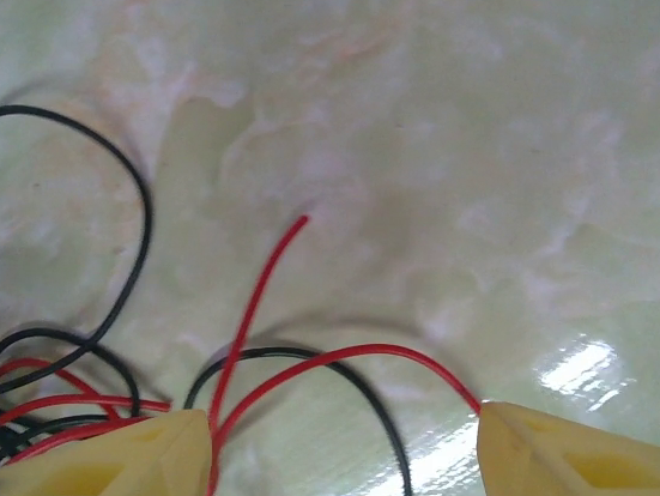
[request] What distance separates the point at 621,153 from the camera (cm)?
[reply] 14.7 centimetres
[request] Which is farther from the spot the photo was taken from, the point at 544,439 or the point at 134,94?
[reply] the point at 134,94
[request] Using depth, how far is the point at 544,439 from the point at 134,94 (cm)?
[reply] 16.9 centimetres
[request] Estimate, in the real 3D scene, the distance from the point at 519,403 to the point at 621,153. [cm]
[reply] 8.8 centimetres
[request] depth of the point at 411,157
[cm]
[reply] 15.8 centimetres
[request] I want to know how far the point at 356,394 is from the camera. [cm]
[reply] 16.4 centimetres
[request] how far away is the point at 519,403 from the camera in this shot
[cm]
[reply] 15.6 centimetres
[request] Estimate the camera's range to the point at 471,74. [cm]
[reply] 15.3 centimetres
